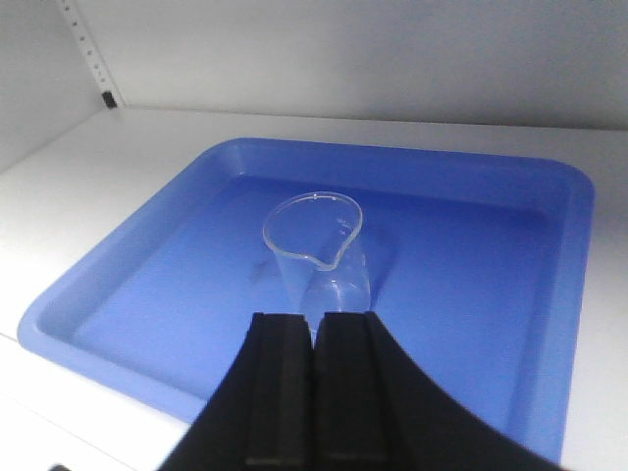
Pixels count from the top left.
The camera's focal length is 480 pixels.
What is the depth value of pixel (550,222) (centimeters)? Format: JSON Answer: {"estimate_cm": 33.0}
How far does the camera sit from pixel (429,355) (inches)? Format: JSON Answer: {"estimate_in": 10.9}
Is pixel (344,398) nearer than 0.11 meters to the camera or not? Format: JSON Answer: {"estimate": true}
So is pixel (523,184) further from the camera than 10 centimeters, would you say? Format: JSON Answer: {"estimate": true}
